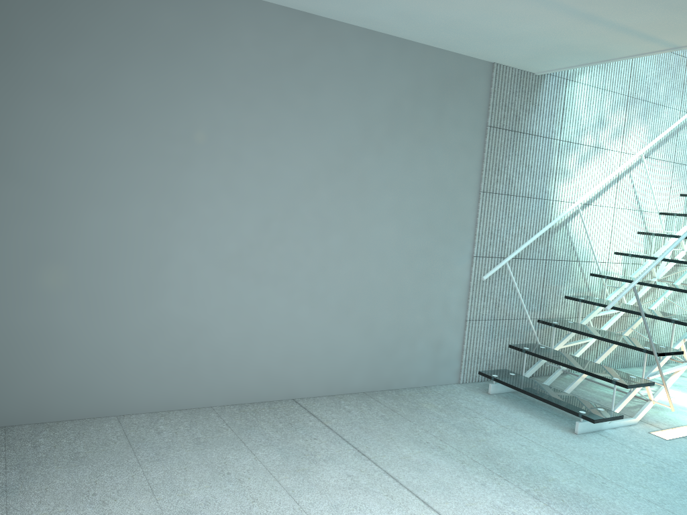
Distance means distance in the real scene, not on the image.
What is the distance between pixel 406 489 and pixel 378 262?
136 cm

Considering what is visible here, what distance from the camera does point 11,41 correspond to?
93.5 inches

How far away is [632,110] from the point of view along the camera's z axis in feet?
14.2

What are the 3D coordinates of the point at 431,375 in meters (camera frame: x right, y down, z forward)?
(0.54, 0.85, 3.63)

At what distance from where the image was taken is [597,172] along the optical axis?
4.20 metres

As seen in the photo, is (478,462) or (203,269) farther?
(203,269)

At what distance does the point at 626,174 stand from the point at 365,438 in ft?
9.52

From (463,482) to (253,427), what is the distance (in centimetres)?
97

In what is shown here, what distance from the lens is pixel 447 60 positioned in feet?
11.3

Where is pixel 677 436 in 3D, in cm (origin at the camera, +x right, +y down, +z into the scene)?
(177, 106, 315)

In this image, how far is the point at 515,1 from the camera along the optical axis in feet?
8.45

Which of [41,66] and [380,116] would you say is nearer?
[41,66]

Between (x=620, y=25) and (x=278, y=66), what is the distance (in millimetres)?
1621

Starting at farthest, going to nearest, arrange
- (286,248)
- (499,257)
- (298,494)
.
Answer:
(499,257)
(286,248)
(298,494)

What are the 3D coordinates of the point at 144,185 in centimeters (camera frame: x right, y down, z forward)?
(-90, -23, 268)

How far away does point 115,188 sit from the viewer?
262cm

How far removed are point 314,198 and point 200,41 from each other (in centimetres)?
94

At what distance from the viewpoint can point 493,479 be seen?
7.98 ft

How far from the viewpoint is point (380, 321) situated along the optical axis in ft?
11.2

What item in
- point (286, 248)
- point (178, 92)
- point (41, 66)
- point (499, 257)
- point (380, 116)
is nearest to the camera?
point (41, 66)

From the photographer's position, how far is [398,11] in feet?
9.33

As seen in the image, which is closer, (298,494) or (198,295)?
(298,494)

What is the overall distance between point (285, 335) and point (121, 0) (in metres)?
1.76
